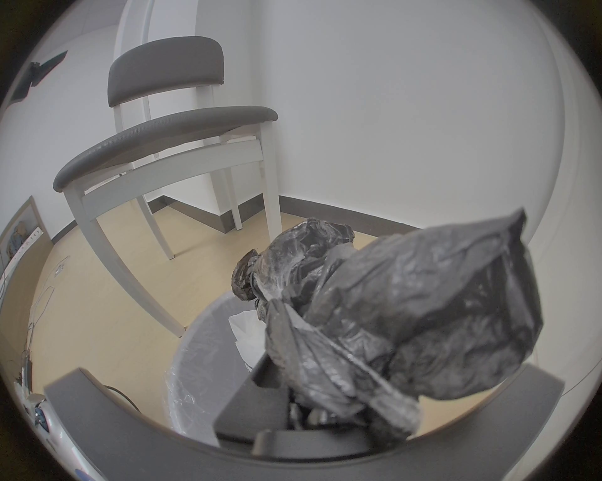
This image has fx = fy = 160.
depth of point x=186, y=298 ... 42.5 cm
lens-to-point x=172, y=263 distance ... 54.2 cm
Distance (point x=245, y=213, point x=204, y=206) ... 19.9 cm
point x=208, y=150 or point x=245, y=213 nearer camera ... Point x=208, y=150
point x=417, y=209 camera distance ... 51.8 cm
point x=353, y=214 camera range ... 66.7 cm
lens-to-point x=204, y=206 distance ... 69.3 cm
